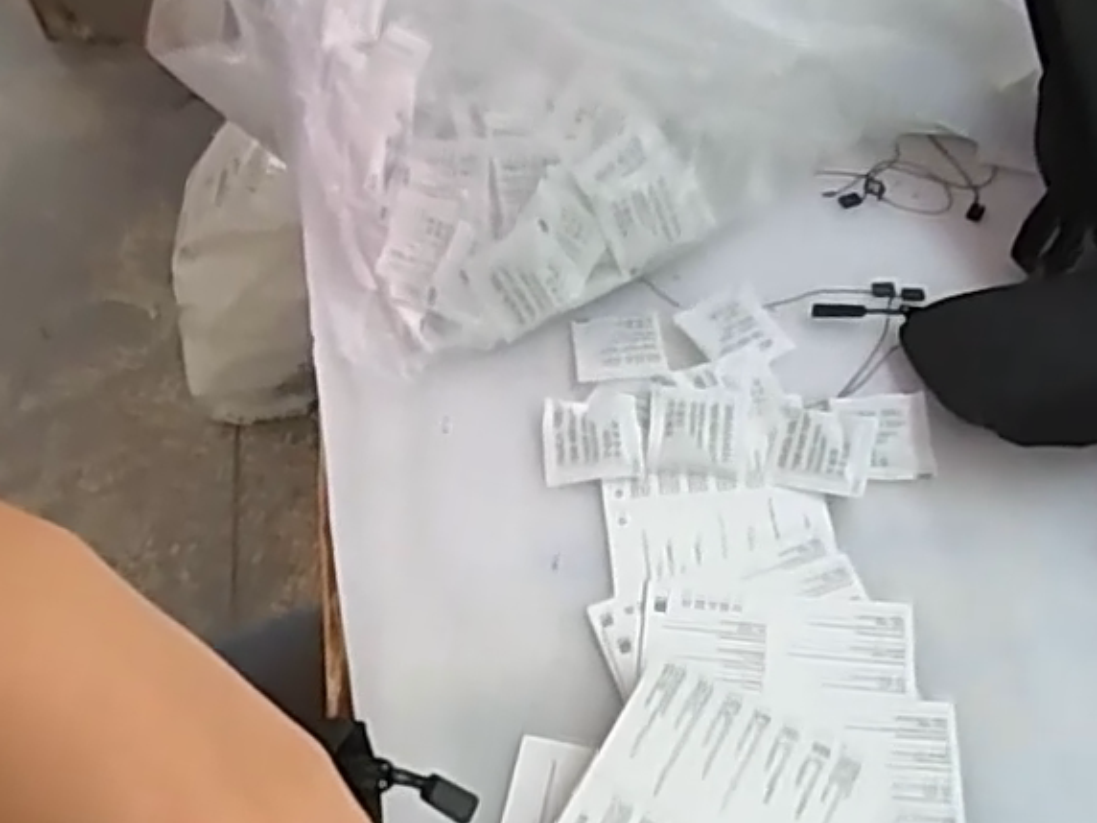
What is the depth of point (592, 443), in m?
0.474
